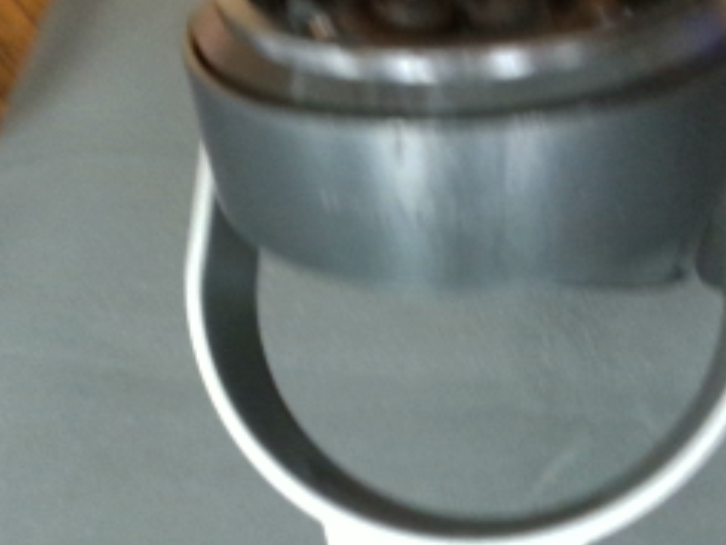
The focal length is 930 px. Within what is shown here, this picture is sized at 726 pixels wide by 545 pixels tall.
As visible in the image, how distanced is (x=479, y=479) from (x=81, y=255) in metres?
0.252

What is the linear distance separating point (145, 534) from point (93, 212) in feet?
0.619

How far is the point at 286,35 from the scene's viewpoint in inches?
6.19

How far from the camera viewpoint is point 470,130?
0.138m

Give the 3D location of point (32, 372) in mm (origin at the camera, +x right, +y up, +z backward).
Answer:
(-171, -52, -488)

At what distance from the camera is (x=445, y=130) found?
13.9 centimetres

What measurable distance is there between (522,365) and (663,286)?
75 millimetres

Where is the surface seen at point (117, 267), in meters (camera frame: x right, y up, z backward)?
(-0.132, 0.002, -0.505)

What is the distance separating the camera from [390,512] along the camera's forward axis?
0.651 ft

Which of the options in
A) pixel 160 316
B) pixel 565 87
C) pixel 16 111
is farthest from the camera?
pixel 16 111

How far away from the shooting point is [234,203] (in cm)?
17.3

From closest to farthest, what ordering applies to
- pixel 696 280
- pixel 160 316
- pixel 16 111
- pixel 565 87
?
pixel 565 87
pixel 696 280
pixel 160 316
pixel 16 111

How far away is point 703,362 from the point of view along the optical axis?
41.3cm

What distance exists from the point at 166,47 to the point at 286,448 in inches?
16.66

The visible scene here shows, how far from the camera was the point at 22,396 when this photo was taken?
48.2 centimetres

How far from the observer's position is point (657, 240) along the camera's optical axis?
0.157 metres

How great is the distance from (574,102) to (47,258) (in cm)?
43.4

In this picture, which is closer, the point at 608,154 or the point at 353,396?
the point at 608,154

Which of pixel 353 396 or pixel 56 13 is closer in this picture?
pixel 353 396

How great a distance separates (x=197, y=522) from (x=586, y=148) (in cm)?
33.7

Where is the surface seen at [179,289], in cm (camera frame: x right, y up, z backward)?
(-9.6, -0.9, -49.0)

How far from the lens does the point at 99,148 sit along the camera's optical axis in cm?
55.0

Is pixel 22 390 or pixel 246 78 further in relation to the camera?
pixel 22 390
